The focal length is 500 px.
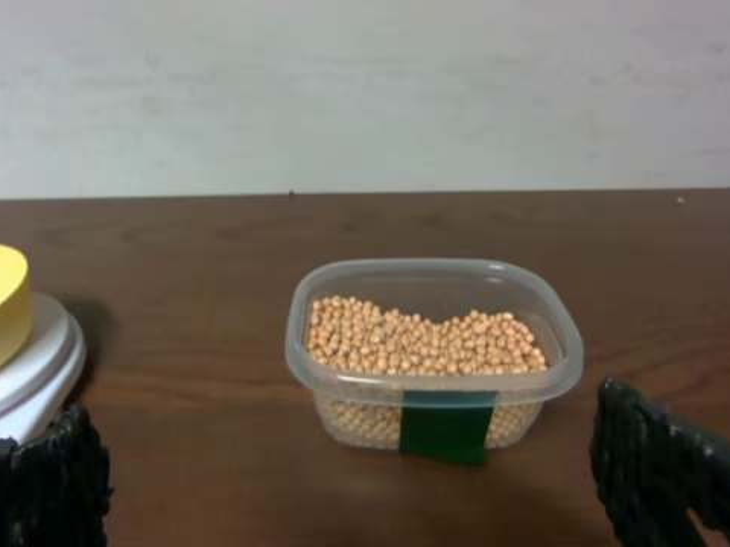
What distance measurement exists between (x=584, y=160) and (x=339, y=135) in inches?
11.54

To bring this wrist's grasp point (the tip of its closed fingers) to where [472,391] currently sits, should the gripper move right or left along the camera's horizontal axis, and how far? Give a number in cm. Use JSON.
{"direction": "right", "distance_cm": 5.7}

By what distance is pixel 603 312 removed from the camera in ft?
1.360

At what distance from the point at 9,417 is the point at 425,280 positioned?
0.268 meters

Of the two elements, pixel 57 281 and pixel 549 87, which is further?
pixel 549 87

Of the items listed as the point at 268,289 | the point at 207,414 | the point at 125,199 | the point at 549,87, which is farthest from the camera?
the point at 125,199

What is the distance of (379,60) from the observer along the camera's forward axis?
0.533 metres

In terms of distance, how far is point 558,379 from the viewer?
9.75 inches

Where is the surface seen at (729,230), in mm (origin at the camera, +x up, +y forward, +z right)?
(46, 541, 382)

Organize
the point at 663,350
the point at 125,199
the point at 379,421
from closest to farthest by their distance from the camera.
the point at 379,421 < the point at 663,350 < the point at 125,199

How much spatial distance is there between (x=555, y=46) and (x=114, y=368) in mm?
528

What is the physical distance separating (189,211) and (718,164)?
0.635 m

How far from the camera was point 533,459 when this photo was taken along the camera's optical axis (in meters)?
0.292

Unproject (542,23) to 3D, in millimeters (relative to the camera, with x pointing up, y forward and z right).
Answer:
(260, 522, 184)

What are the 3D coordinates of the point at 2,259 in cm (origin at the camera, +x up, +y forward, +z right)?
(1.0, 31.8, -24.6)

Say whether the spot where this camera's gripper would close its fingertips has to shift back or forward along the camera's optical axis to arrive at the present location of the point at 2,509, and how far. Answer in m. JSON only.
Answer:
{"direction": "back", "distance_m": 0.030}

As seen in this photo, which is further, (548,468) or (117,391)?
(117,391)

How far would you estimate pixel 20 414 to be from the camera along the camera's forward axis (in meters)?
0.279

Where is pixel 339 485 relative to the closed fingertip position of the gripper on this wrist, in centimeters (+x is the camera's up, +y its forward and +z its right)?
(-8.4, 17.9, -0.8)

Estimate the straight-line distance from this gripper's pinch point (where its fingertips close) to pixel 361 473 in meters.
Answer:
0.203

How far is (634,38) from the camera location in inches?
21.03

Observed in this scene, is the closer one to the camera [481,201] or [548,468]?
[548,468]

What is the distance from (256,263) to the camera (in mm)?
474

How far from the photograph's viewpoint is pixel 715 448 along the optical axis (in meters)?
0.073

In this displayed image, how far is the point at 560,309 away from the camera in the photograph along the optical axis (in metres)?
0.292

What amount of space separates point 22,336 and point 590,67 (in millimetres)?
588

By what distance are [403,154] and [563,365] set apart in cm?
38.8
